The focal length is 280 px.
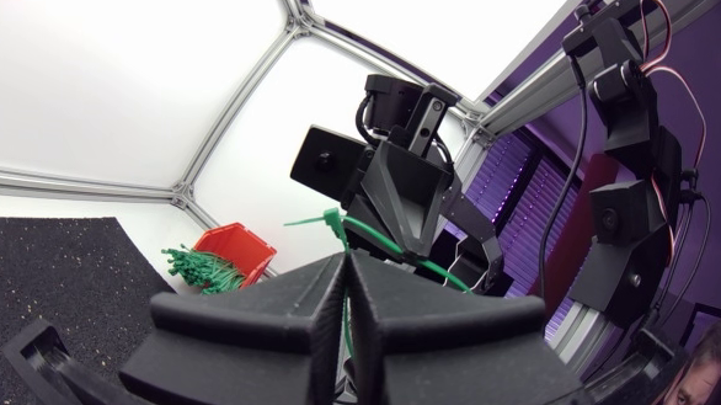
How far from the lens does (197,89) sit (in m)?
0.65

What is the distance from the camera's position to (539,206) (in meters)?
2.44

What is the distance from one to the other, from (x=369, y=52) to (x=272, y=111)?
373 millimetres

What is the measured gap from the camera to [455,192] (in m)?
0.33

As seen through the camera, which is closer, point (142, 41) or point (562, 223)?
point (142, 41)

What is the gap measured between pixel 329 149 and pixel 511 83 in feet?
6.25

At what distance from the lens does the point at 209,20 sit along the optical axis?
51.6cm

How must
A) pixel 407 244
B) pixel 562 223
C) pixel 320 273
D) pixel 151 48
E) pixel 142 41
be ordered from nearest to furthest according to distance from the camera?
pixel 320 273, pixel 407 244, pixel 142 41, pixel 151 48, pixel 562 223

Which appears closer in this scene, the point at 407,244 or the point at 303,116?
the point at 407,244

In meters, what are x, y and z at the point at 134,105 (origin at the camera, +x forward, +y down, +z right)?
(0.475, -0.223, -0.539)

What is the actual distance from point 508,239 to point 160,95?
9.236 feet

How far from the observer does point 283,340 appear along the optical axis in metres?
0.04

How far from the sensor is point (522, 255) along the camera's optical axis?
243.3cm

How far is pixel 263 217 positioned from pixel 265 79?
18.32 inches

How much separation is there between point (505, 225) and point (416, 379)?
9.074 ft

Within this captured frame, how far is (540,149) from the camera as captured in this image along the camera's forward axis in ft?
7.73

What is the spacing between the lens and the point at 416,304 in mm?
50

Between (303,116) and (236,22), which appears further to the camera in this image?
(303,116)

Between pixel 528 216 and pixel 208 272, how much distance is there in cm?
279.3

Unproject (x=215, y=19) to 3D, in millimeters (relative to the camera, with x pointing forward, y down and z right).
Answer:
(531, -466, -368)

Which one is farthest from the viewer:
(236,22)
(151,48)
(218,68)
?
(218,68)

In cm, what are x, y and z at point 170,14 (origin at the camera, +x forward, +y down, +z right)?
(39.8, -40.5, -41.3)

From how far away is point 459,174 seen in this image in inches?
31.39
